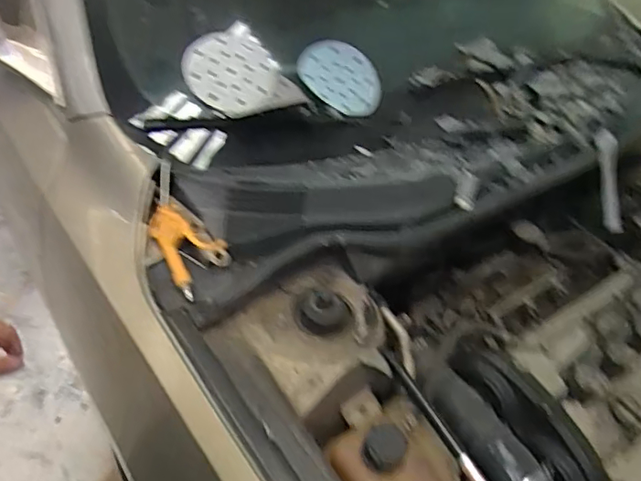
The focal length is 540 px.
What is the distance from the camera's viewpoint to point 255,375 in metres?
0.697

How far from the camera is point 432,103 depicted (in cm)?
107.8

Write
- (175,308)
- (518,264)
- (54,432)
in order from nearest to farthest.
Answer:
(175,308) < (518,264) < (54,432)

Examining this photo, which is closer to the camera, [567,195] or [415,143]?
[415,143]

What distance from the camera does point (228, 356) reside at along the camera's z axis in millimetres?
703

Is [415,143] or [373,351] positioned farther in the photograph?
[415,143]

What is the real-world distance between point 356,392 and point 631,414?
1.591 feet

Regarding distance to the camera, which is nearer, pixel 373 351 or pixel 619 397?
pixel 373 351

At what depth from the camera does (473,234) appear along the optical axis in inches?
43.71

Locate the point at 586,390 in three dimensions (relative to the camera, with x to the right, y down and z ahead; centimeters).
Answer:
(41.7, 23.6, 84.0)

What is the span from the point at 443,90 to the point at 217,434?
2.615 feet

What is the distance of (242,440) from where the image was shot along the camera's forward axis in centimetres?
63.4

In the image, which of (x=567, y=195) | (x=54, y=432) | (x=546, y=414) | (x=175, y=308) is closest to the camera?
(x=175, y=308)

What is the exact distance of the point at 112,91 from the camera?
960 mm

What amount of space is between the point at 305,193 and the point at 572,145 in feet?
2.000

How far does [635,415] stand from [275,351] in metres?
0.623

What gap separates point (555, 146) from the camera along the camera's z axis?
108.1 cm

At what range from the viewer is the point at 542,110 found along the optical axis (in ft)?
3.856

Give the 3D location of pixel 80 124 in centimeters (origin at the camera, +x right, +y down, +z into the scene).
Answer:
(-38.8, -18.7, 86.8)

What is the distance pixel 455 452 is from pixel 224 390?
1.023 ft

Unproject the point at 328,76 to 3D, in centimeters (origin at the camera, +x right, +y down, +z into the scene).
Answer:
(1.5, -30.1, 98.5)

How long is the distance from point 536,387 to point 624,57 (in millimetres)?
1197

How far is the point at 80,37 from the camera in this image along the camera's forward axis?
86.3 centimetres
